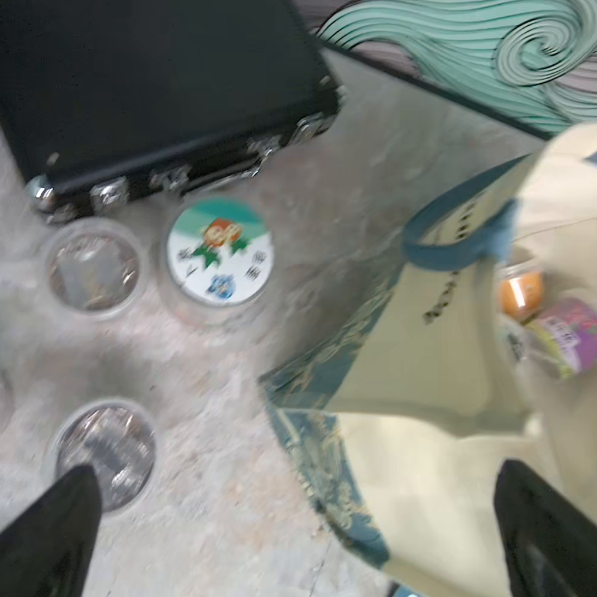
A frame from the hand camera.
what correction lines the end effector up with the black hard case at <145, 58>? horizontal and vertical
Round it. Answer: left 13cm; up 7cm
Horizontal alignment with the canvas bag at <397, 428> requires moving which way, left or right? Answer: right
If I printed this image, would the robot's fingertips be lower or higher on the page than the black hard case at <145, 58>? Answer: lower
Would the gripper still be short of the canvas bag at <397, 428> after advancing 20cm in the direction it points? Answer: no
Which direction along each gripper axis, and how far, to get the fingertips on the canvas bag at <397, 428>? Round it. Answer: right 6cm; down 9cm; forward 9cm
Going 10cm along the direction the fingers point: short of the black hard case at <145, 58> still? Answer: yes
